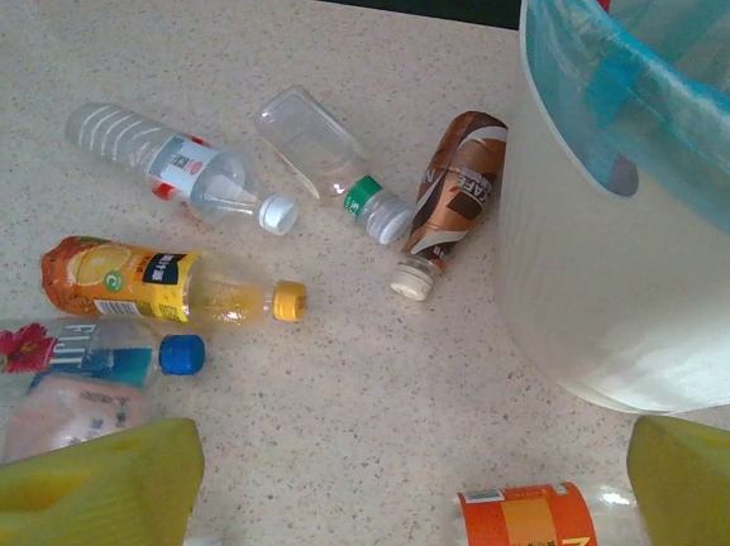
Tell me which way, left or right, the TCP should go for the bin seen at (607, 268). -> right
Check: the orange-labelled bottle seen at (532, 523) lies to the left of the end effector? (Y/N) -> N
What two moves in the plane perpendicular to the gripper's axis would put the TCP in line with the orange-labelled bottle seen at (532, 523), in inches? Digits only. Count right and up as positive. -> 2.8, -7.6
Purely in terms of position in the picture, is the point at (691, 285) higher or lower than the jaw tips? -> higher
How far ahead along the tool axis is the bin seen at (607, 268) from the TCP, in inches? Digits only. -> 4.3
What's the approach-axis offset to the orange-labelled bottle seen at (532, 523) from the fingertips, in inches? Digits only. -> 4.8
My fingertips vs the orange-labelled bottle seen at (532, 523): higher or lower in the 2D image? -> higher
